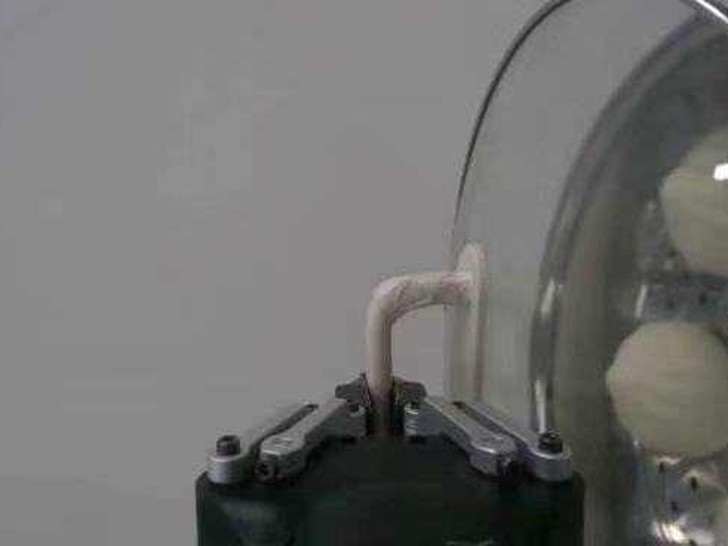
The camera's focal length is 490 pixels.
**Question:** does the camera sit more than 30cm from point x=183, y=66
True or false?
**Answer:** true

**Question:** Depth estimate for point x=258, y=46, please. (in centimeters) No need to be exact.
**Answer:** Approximately 48cm.

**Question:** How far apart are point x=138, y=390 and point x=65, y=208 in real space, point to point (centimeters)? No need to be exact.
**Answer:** The distance is about 19cm.

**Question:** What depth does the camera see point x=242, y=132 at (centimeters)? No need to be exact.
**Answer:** Roughly 48cm from the viewpoint.

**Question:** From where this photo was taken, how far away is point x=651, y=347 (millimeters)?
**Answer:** Roughly 275mm.

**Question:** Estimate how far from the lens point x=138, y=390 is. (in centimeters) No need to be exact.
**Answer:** Depth: 47cm.

